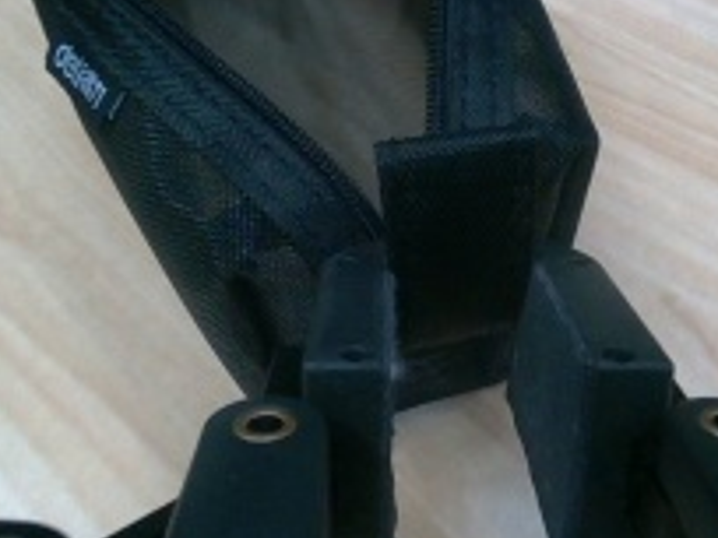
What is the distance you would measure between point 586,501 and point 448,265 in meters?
0.033

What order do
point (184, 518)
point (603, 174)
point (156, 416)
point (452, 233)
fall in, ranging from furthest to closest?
point (603, 174)
point (156, 416)
point (452, 233)
point (184, 518)

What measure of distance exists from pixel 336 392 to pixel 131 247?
5.12 inches

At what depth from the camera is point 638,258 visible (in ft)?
0.574

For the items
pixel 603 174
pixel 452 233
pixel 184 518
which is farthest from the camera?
pixel 603 174

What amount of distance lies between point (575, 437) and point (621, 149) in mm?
137

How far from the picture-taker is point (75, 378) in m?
0.169

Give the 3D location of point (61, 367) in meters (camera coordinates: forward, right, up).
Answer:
(0.171, -0.066, -0.022)

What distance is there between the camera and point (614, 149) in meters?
0.197

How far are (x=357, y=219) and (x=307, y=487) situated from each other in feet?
0.154

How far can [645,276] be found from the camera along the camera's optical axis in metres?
0.172

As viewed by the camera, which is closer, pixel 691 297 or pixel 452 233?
pixel 452 233

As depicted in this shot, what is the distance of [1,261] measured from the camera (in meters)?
0.193

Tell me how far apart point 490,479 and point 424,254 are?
0.225 feet

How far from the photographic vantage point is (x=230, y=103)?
4.29 inches

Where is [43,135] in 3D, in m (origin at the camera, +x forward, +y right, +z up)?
(0.221, -0.090, 0.038)

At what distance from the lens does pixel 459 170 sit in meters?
0.091

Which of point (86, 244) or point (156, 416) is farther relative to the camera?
point (86, 244)

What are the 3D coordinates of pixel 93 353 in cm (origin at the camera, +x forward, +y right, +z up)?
(17.3, -6.0, -1.9)

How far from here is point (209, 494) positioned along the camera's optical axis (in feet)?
0.206

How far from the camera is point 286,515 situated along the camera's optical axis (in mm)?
60
